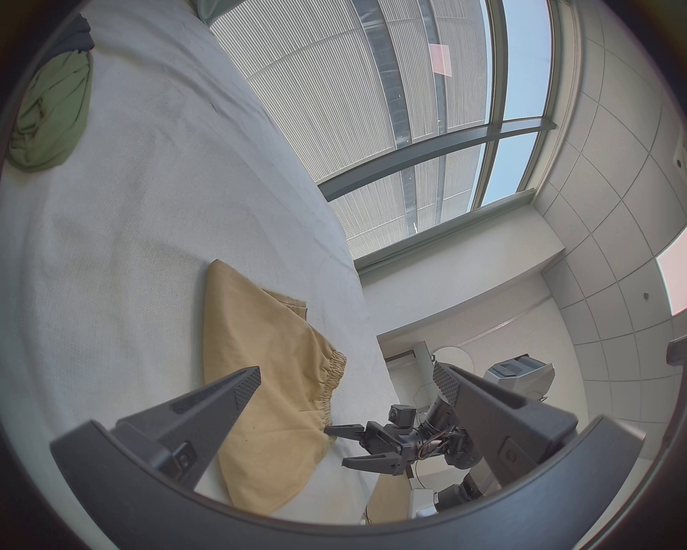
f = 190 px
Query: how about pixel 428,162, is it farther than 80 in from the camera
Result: No.
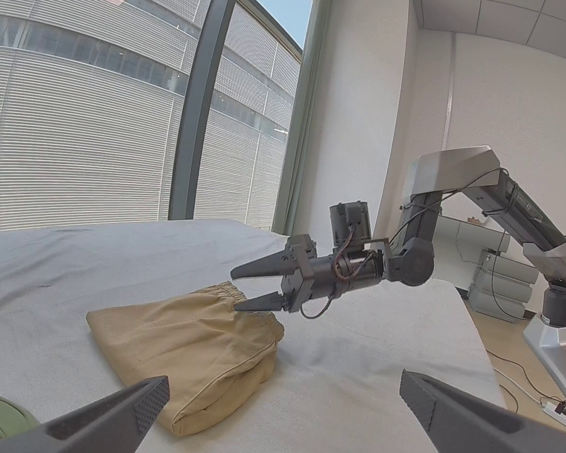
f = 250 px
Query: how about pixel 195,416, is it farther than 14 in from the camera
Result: No.
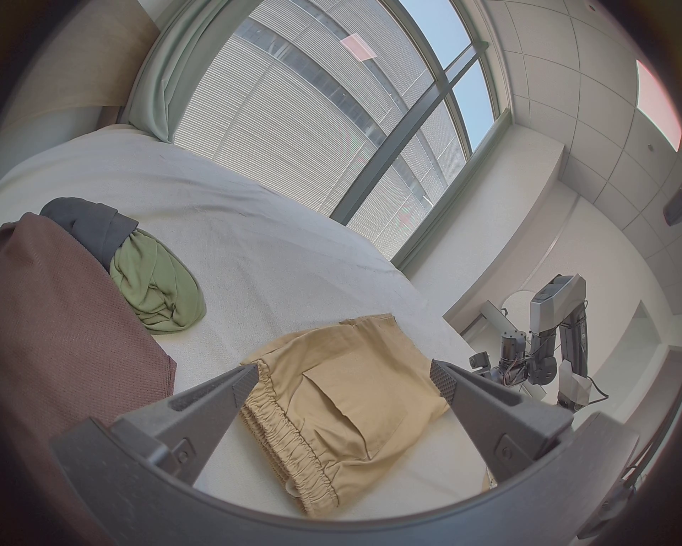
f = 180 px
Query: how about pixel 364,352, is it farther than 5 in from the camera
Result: Yes.
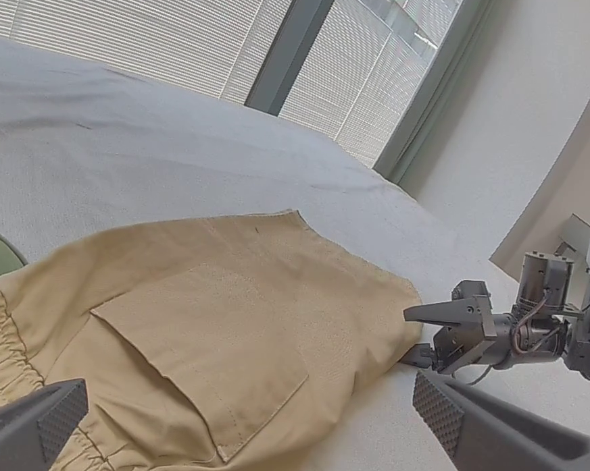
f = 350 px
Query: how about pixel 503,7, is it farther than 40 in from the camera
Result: Yes.
